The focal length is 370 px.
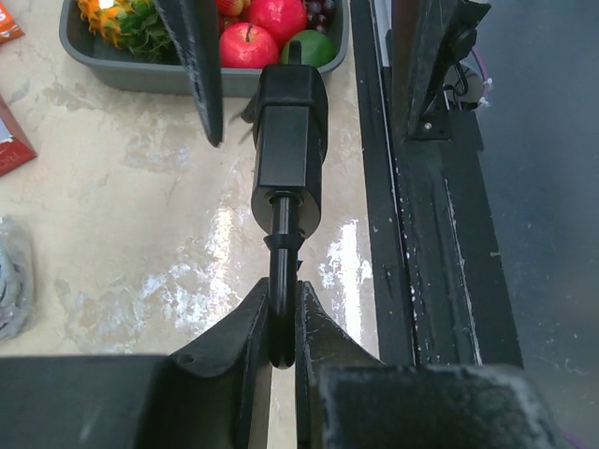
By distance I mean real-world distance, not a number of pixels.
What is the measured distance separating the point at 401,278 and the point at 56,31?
1.882 feet

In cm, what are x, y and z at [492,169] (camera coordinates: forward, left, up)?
(47.1, -24.3, 7.5)

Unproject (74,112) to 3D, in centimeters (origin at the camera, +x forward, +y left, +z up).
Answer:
(45.8, 29.3, 14.6)

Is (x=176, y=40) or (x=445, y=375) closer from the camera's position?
(x=445, y=375)

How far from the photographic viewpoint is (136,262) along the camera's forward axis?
0.391m

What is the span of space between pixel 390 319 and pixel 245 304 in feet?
1.014

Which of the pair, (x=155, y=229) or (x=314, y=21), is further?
(x=314, y=21)

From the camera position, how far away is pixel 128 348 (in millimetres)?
357

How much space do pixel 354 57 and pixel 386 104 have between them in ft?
0.308

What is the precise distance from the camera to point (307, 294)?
0.120 metres

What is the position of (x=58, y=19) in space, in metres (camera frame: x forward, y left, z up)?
(0.516, 0.353, 0.298)

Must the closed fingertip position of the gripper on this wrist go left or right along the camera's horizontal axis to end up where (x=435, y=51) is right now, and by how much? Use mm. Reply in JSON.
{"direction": "right", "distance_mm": 57}

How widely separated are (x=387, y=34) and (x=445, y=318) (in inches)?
16.93

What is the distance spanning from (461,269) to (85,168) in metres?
0.455

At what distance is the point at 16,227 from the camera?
14.85 inches

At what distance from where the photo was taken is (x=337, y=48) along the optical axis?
46.6 cm

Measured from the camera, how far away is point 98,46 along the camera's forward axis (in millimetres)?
483

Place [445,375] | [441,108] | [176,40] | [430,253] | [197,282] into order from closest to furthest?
1. [445,375]
2. [176,40]
3. [197,282]
4. [430,253]
5. [441,108]

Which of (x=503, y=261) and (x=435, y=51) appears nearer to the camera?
(x=435, y=51)

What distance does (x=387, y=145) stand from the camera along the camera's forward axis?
18.95 inches

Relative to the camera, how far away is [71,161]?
0.431m

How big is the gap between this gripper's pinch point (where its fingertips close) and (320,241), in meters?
0.273

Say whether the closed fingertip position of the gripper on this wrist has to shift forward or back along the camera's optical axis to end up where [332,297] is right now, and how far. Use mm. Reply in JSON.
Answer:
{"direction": "forward", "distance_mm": 247}

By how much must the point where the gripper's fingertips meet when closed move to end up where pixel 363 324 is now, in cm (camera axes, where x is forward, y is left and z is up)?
(23.9, -7.0, -7.8)

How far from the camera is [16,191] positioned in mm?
410

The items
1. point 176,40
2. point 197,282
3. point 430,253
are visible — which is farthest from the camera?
point 430,253

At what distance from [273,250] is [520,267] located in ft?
1.317
